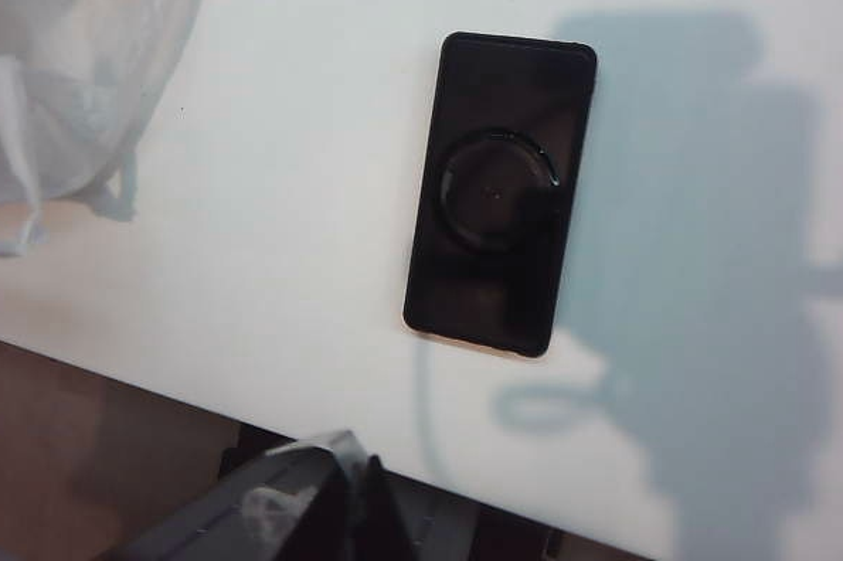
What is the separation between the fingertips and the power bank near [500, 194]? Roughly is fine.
8 inches
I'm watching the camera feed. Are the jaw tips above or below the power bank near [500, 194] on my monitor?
below
